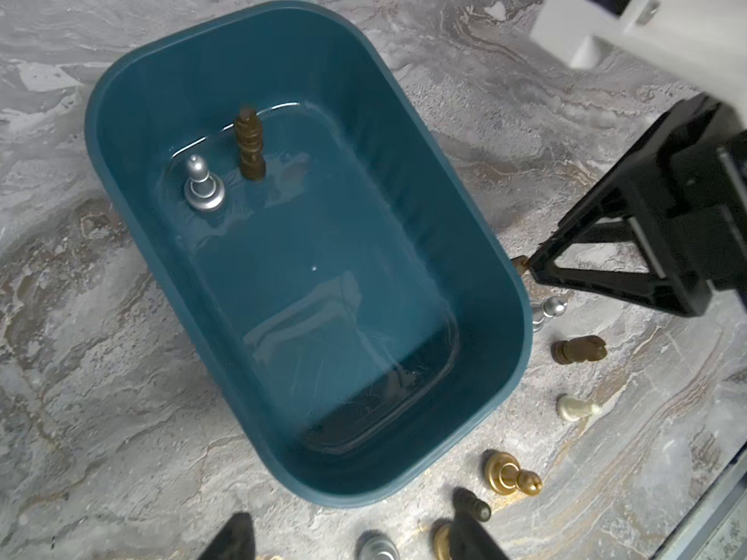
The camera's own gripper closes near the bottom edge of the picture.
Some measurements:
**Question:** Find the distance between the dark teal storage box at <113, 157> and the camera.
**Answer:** 0.19 meters

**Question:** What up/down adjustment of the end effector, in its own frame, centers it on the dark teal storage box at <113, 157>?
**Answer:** 0.07 meters up

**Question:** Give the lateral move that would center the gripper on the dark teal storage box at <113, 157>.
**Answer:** 0.12 meters to the left

